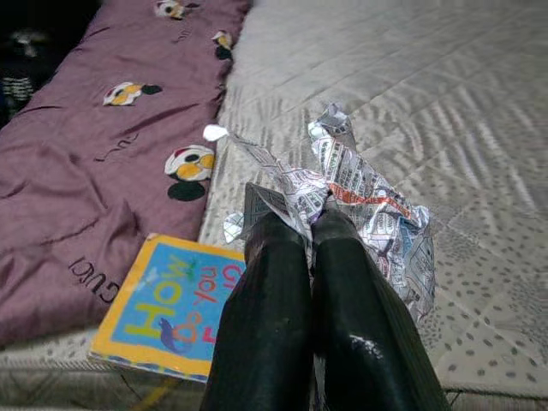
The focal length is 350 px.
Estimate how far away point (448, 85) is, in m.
0.73
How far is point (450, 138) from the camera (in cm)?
61.5
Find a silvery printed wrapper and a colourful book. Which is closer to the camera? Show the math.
Silvery printed wrapper: pixel (390, 224), depth ≈ 12.2 cm
Colourful book: pixel (158, 327), depth ≈ 39.1 cm
Compare the depths: 12.2 < 39.1
Answer: silvery printed wrapper
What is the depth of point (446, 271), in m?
0.44
